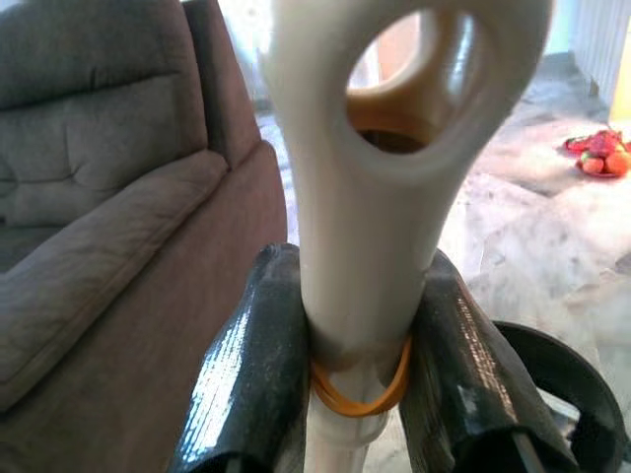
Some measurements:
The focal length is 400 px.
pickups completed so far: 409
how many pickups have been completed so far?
409 pickups have been completed so far.
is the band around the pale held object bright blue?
no, the band around it is orange.
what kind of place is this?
a room with a shiny tiled floor
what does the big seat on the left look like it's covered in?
it looks like it's covered in a soft, suede-like fabric.
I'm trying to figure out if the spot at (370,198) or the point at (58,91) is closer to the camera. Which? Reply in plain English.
The spot at (370,198) is closer to the camera.
